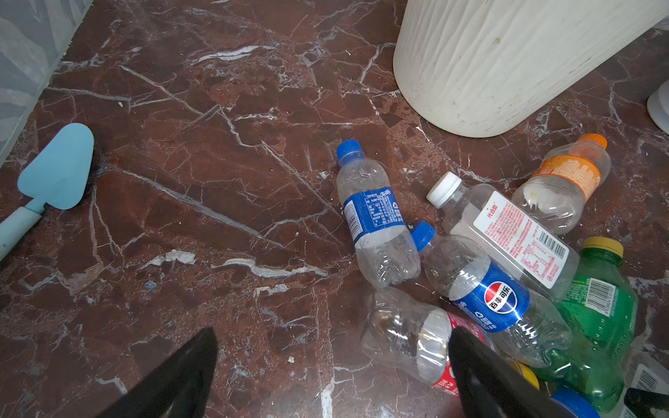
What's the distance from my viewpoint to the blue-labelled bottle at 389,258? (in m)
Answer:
0.212 m.
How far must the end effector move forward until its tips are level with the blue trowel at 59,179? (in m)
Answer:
0.188 m.
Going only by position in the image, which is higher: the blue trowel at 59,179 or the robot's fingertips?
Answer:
The blue trowel at 59,179.
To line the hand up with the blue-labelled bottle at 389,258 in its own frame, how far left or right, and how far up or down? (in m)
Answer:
0.053 m right, 0.046 m down.
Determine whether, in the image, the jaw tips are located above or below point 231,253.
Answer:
Below.
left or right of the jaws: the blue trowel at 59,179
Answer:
Left.
